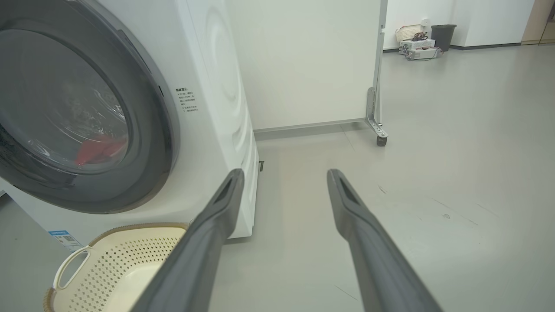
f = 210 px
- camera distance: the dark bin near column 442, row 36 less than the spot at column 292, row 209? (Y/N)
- N
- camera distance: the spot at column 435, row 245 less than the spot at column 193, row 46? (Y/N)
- N
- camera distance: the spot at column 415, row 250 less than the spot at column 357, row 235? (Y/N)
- N
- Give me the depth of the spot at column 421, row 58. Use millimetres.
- 2022 mm
